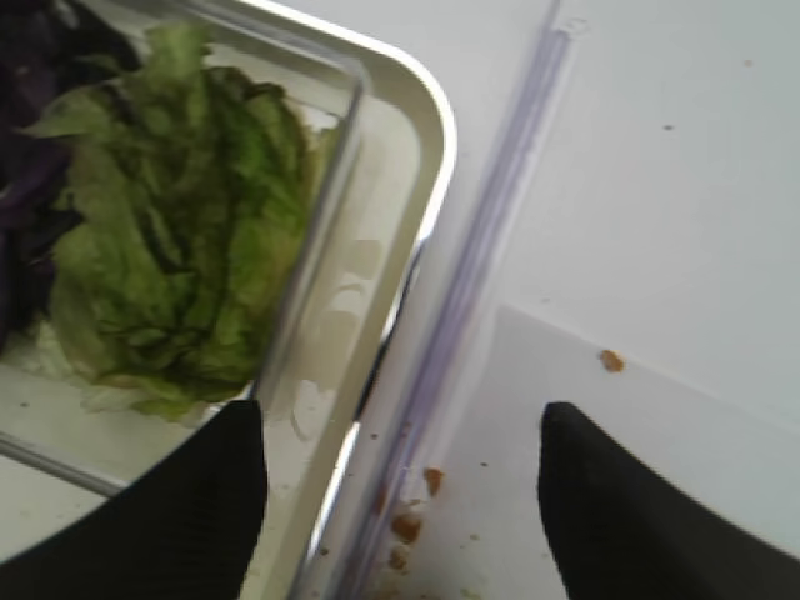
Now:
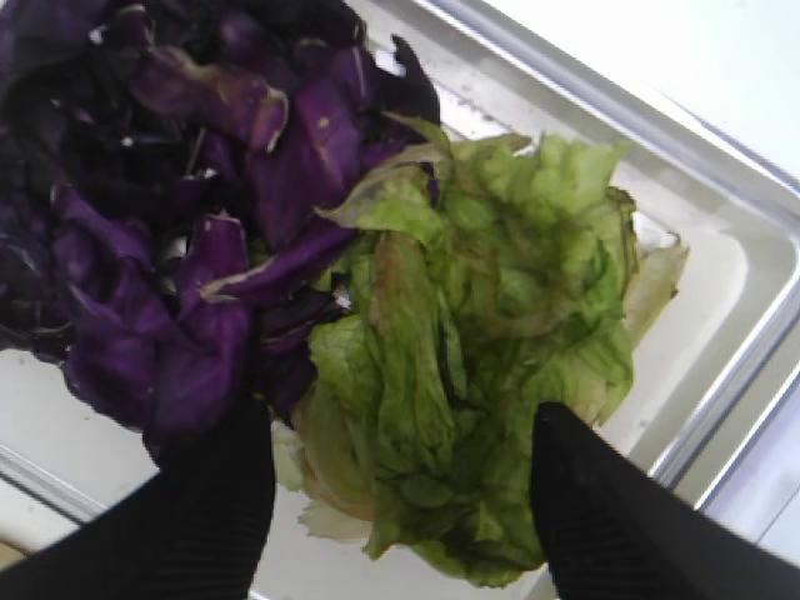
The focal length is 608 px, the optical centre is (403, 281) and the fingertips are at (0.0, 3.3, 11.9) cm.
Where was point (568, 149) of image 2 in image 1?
[161, 33]
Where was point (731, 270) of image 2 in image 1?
[404, 143]
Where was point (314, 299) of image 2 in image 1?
[60, 220]
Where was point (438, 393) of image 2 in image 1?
[147, 260]
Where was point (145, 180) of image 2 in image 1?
out of view
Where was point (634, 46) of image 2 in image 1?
out of view
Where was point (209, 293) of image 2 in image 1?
out of view
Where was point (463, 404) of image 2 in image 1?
[178, 270]
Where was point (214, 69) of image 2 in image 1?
out of view
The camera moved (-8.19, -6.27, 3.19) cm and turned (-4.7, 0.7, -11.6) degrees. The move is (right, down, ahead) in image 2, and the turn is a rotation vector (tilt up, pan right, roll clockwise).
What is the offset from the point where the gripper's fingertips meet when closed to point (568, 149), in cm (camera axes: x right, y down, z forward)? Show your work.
In image 1: (161, 33)
Lens distortion: small
Without the rotation = (161, 33) rotated by (4.7, -0.7, 11.6) degrees = (205, -76)
Parallax in x = 205 - 568 = -363 px
Pixels from centre = 205 - 403 = -198 px
Depth = (focal length * move right - pixels from centre * move ahead) / parallax = (608 * (-8.19) - (-198) * 3.19) / (-363) = (-4979.52 - (-631.62)) / (-363) = -4347.9 / (-363) = 12.0 cm
Right of the camera = (x - centre x) * depth / focal length = (568 - 403) * 12.0 / 608 = 3.3 cm
Down from the camera = (y - centre y) * depth / focal length = (149 - 281) * 12.0 / 608 = -2.6 cm
Offset = (right, down, depth) - fingertips = (3.3, -2.6, 12.0) - (0.0, 3.3, 11.9) = (3.3, -5.9, 0.1) cm
Between the fingers? no
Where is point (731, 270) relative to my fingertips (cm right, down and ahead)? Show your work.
In image 1: (404, 143)
Lens distortion: small
Without the rotation = (404, 143) rotated by (4.7, -0.7, 11.6) degrees = (430, 92)
Parallax in x = 430 - 731 = -301 px
Pixels from centre = 430 - 403 = 27 px
Depth = (focal length * move right - pixels from centre * move ahead) / parallax = (608 * (-8.19) - 27 * 3.19) / (-301) = (-4979.52 - 86.13) / (-301) = -5065.65 / (-301) = 16.8 cm
Right of the camera = (x - centre x) * depth / focal length = (731 - 403) * 16.8 / 608 = 9.1 cm
Down from the camera = (y - centre y) * depth / focal length = (270 - 281) * 16.8 / 608 = -0.3 cm
Offset = (right, down, depth) - fingertips = (9.1, -0.3, 16.8) - (0.0, 3.3, 11.9) = (9.1, -3.6, 4.9) cm
Between the fingers? no
